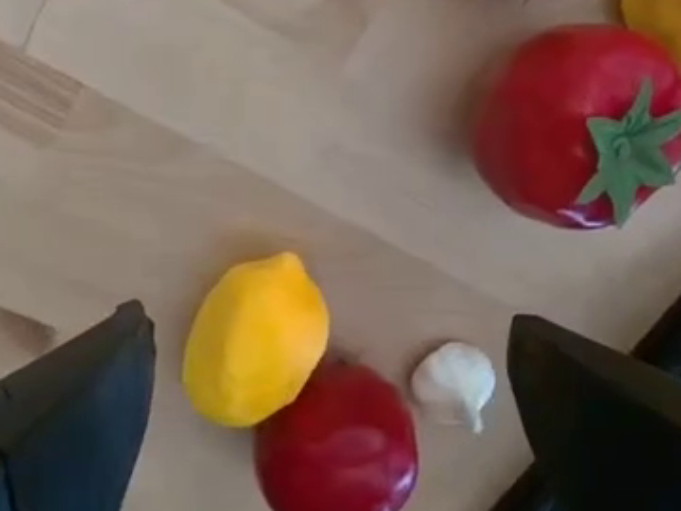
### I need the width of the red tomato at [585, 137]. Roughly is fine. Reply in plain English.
6 centimetres or so.

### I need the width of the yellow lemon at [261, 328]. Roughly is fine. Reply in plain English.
5 centimetres or so.

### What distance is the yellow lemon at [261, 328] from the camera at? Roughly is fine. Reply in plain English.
I'd say 21 centimetres.

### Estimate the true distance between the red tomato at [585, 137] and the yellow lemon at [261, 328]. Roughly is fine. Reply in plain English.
Roughly 12 centimetres in a straight line.

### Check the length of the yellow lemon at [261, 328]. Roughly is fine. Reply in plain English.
Best guess, 7 centimetres.

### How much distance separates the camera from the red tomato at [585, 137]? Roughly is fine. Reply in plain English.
That's 18 centimetres.

